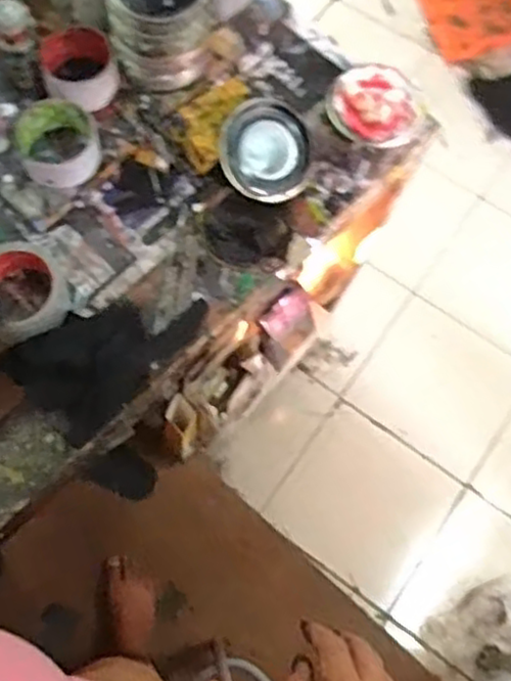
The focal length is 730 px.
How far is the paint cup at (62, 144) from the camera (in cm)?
77.8
